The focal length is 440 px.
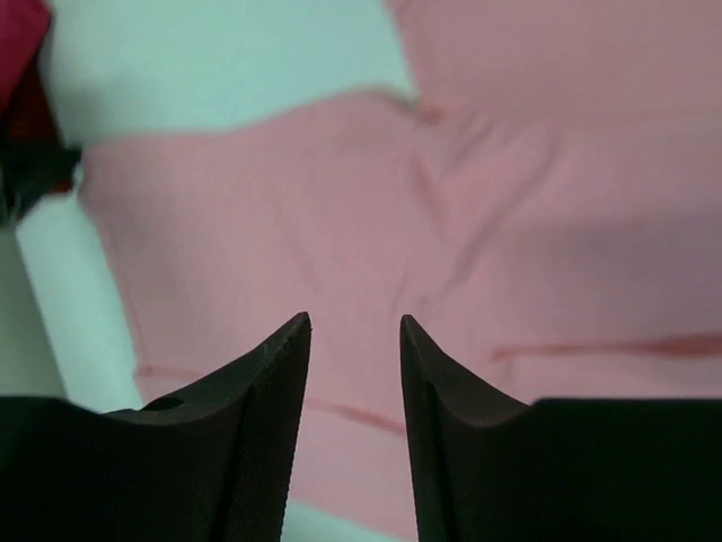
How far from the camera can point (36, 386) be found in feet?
1.973

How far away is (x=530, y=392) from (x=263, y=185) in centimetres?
21.8

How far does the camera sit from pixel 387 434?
0.314 meters

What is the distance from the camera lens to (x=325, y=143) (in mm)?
274

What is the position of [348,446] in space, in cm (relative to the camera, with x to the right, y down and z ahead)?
(-1.8, 13.7, 33.8)

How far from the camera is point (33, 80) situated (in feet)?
1.367

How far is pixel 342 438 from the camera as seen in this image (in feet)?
1.111

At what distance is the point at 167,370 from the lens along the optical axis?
44.2 cm

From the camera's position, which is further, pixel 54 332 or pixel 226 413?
pixel 54 332

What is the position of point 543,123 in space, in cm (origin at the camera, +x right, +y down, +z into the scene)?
(8.2, -6.8, 20.9)

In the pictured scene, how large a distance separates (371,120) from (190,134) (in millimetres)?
160

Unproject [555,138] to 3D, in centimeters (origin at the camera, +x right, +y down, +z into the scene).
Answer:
(8.7, -6.1, 20.8)

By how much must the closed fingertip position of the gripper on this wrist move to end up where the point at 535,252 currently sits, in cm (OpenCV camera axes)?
(9.0, -2.7, 7.8)

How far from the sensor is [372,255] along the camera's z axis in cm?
27.8

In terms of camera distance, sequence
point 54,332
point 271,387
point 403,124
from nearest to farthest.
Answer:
point 271,387 → point 403,124 → point 54,332

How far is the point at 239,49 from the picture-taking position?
0.289 meters

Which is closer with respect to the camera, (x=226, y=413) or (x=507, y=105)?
(x=226, y=413)

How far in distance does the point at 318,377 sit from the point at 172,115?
0.230m

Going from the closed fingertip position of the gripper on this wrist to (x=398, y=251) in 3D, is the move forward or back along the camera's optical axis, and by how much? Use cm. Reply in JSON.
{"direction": "forward", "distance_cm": 11.9}

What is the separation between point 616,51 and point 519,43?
0.137 ft

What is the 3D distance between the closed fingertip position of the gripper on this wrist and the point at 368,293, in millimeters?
139

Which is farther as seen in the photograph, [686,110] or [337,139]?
[337,139]

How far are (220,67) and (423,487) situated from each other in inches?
11.89

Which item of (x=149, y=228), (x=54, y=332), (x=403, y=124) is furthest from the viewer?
(x=54, y=332)

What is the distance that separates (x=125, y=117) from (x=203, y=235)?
124 millimetres

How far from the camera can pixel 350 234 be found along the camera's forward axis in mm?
283

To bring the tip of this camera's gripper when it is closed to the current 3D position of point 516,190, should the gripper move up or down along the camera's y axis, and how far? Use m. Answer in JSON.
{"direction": "up", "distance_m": 0.058}
